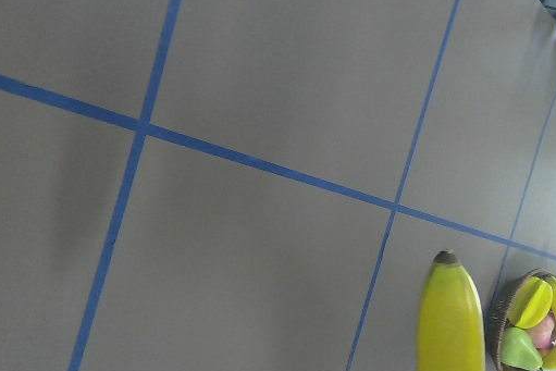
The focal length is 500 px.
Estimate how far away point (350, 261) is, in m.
0.66
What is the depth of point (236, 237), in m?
0.52
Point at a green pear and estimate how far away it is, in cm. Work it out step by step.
Pixel: (519, 354)
Edge pixels: (502, 345), (537, 351)
Apparent size = sqrt((537 - 502)^2 + (351 - 345)^2) = 36 px
Real size ≈ 6.8 cm
Depth = focal length * real size / apparent size = 500 * 6.8 / 36 = 94.4 cm
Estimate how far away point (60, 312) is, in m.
0.42
